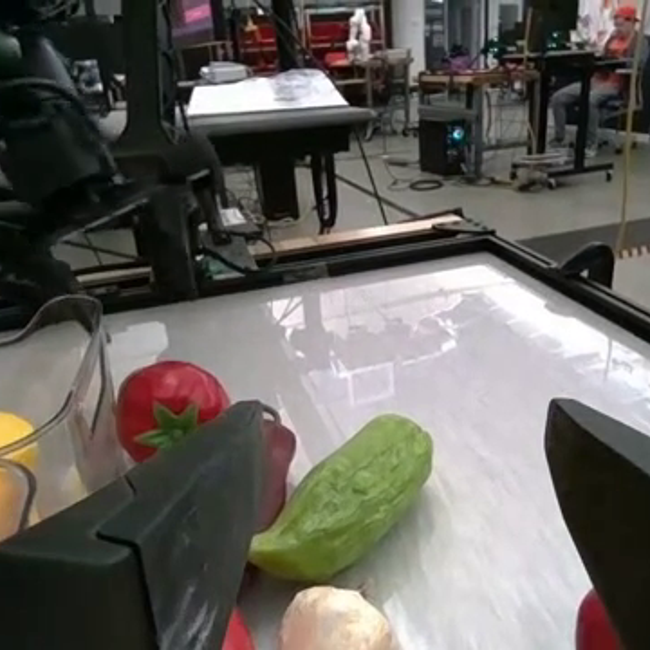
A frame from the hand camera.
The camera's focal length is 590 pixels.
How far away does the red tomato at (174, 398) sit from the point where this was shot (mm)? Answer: 317 millimetres.
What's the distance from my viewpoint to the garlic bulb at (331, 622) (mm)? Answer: 206 millimetres.
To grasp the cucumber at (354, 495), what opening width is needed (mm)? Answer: 44 millimetres.
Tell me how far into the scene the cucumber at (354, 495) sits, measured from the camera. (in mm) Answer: 264 millimetres.
